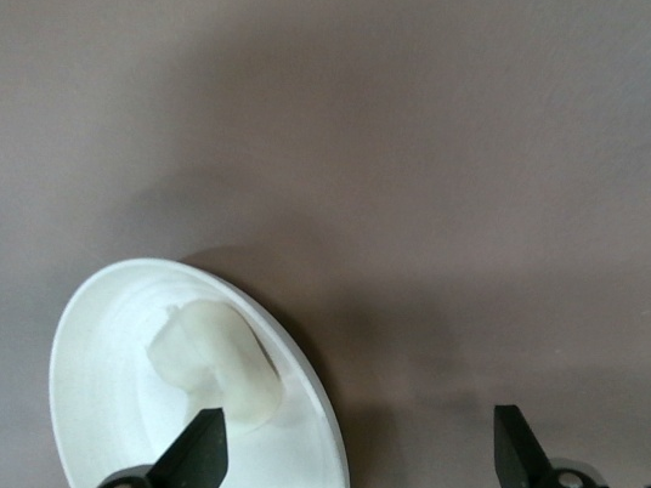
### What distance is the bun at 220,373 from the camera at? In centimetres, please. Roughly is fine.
21

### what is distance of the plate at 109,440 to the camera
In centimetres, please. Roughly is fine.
25

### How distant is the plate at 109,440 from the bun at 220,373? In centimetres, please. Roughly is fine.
10

